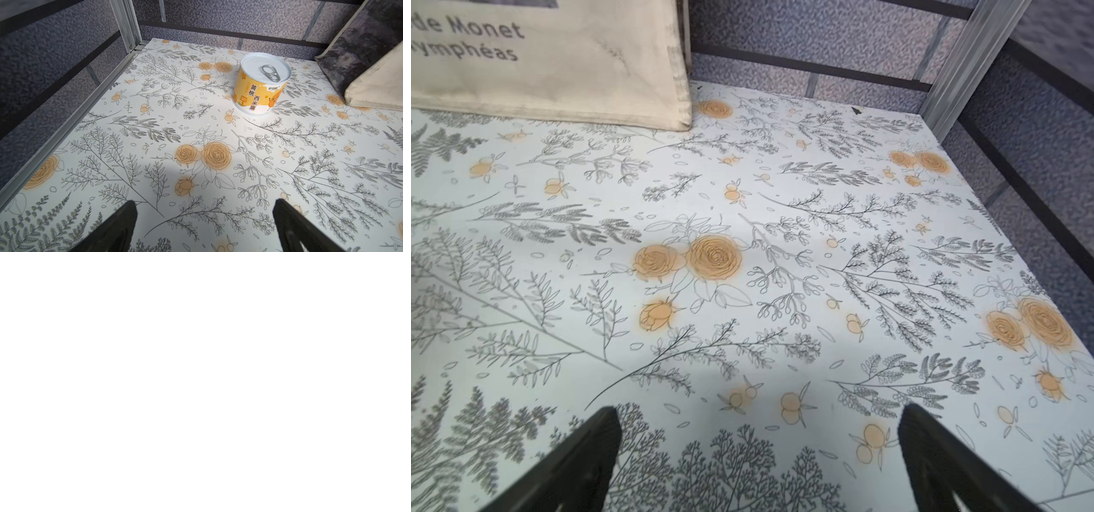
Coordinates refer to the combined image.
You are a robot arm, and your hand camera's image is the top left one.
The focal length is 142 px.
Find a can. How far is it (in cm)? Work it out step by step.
Position in the image: (260, 85)
Endpoints: (237, 76), (282, 91)
Apparent size = √((282 − 237)² + (91 − 76)²) = 47 px
True size ≈ 6.8 cm
Depth = focal length × true size / apparent size = 142 × 6.8 / 47 = 20.5 cm
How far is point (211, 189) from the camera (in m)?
0.17
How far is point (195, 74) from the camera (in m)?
0.30
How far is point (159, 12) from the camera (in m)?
0.35
